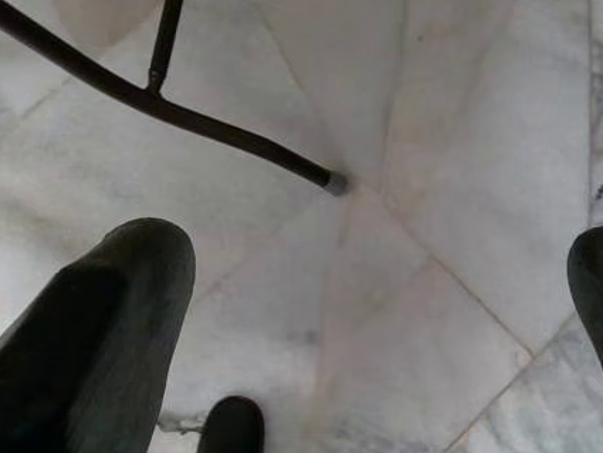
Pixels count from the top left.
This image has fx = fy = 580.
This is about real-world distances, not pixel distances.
point-to-point distance the point at (x=97, y=158)–the point at (x=20, y=190): 102 mm.
camera-nearest of the point at (x=373, y=176) and the point at (x=186, y=257): The point at (x=186, y=257).
viewer distance to the point at (x=206, y=428): 634 mm.
the point at (x=579, y=304) range from camera: 98 mm.
the point at (x=20, y=190) depth: 728 mm.
